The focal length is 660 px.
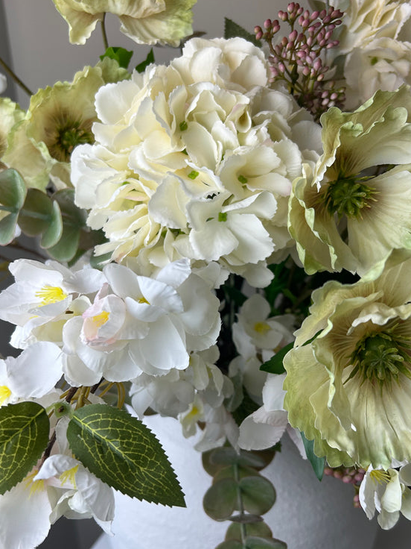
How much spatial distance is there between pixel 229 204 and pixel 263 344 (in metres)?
0.15

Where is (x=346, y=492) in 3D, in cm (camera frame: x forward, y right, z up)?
(56, 12, -19)

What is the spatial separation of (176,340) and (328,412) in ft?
0.28

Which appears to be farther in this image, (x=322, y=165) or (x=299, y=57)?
(x=299, y=57)

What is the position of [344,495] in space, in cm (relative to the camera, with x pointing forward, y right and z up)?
(56, 12, -19)

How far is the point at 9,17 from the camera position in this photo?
87cm

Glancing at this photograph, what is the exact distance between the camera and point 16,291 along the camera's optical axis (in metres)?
0.35

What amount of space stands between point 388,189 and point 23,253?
0.61 meters

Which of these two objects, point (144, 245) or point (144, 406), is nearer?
point (144, 245)

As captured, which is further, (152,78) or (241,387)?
(241,387)

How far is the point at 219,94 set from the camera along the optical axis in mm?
369

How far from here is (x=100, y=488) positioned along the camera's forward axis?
34 centimetres

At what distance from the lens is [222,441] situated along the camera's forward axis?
51 centimetres

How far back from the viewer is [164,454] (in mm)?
350

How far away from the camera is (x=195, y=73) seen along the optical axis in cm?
39

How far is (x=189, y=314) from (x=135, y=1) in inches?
8.5

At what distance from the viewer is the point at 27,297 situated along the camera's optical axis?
13.9 inches

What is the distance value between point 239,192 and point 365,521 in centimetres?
37

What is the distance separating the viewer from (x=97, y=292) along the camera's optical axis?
1.11ft

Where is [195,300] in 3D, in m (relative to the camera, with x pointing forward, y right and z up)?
(0.35, -0.01, -0.01)

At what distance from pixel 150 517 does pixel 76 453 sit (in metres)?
0.24
